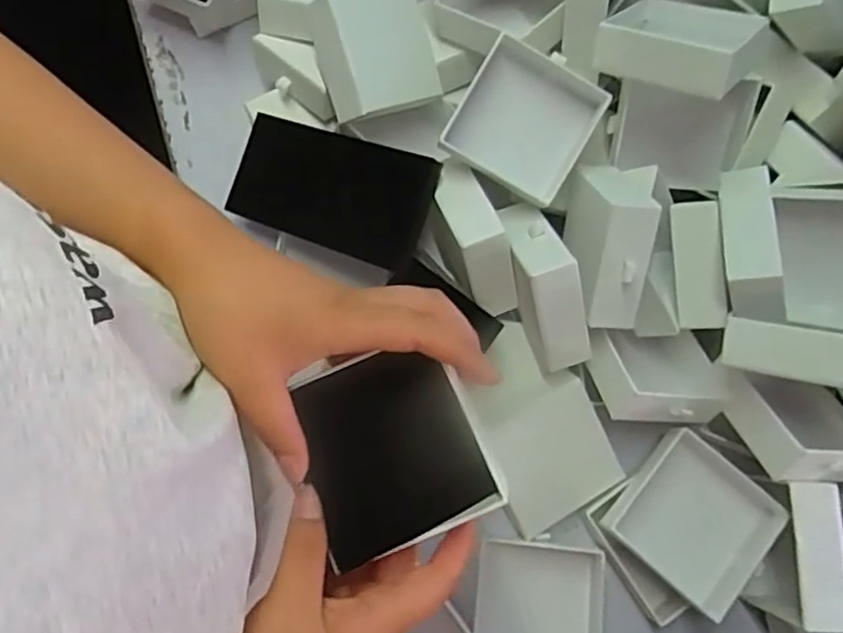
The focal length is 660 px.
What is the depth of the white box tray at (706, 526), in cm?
45.5
